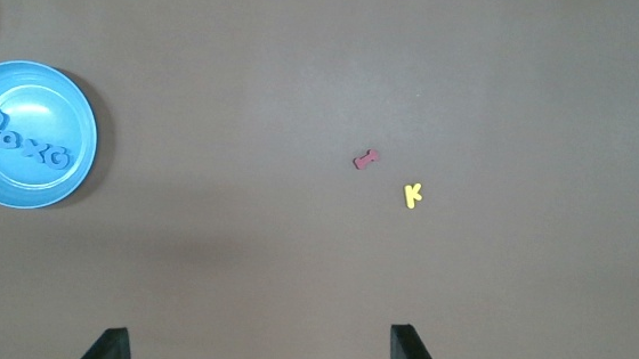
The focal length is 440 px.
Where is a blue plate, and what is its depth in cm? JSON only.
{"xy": [21, 119], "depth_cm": 60.8}
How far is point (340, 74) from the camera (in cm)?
61.7
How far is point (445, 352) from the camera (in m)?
0.652
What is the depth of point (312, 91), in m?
0.618
